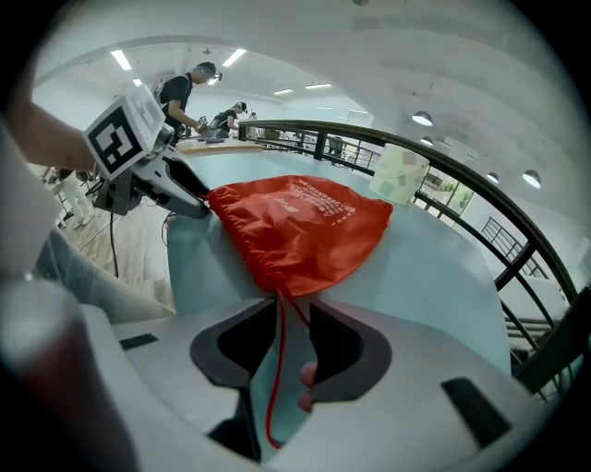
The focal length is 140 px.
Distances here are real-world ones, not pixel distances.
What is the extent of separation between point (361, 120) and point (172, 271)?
19.657 feet

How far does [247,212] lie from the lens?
0.525 ft

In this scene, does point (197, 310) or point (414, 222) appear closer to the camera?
point (197, 310)

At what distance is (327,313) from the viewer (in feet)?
0.253

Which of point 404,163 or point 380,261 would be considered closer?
point 380,261

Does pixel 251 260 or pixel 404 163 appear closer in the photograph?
pixel 251 260

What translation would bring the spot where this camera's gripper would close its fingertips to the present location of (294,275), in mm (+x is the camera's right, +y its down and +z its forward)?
(7, -11, 16)

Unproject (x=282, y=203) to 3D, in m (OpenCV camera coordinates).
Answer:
(-0.018, -0.041, 0.213)

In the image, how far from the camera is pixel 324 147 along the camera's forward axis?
0.917m

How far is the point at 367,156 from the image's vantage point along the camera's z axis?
433.6cm

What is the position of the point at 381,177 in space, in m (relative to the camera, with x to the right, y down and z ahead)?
(0.318, -0.188, 0.432)

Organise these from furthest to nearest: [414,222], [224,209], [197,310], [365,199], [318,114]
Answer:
[318,114] → [414,222] → [365,199] → [224,209] → [197,310]

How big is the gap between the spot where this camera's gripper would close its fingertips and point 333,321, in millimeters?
47

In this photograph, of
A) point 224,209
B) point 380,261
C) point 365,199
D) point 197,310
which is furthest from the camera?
point 365,199

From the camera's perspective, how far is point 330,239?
0.172 metres

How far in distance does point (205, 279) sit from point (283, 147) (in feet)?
4.648

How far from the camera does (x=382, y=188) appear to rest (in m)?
0.437

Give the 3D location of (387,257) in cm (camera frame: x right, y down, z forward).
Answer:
(14.9, 4.5, 19.4)

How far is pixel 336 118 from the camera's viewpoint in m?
4.263

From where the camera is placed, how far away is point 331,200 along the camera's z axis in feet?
0.896

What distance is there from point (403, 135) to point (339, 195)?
22.677 ft

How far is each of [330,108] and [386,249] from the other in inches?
244.26

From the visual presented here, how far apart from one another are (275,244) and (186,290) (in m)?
0.103

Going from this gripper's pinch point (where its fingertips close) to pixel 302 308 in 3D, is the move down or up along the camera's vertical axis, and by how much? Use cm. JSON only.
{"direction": "down", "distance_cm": 2.4}

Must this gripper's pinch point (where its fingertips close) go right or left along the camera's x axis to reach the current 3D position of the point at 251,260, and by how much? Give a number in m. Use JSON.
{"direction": "left", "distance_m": 0.034}

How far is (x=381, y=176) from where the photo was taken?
0.430 meters

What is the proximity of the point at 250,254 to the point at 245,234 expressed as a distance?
0.92 inches
